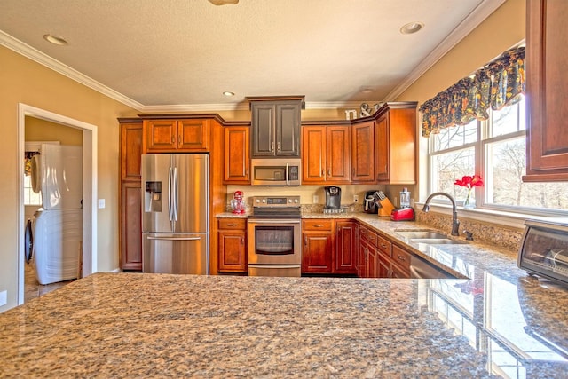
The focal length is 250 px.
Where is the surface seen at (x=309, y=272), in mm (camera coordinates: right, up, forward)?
(342, -1116, 3344)

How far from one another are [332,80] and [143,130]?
8.30ft

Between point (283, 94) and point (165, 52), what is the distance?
1.60 m

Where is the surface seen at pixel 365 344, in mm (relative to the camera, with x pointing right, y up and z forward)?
(193, -369, 587)

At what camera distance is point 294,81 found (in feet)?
10.2

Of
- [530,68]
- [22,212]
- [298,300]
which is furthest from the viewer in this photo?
[22,212]

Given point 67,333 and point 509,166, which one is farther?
point 509,166

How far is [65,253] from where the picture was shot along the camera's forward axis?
10.8 ft

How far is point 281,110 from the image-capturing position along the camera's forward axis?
11.6 ft

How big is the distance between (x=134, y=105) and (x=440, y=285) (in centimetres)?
443

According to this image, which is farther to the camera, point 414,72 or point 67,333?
point 414,72

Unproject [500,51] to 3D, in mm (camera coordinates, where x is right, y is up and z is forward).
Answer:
(1507, 961, 1717)

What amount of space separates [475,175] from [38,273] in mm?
4964

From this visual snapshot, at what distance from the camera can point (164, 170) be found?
314 centimetres

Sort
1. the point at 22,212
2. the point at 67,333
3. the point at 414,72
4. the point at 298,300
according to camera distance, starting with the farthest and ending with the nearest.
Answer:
the point at 414,72 > the point at 22,212 > the point at 298,300 > the point at 67,333

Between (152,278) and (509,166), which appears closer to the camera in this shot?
(152,278)

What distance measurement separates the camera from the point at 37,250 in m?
3.14

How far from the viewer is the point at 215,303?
81 cm

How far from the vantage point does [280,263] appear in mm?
3266

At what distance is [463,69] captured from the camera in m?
2.08

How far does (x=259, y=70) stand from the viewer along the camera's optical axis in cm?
281

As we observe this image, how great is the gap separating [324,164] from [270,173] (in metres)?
0.80

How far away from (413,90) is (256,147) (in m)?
2.12
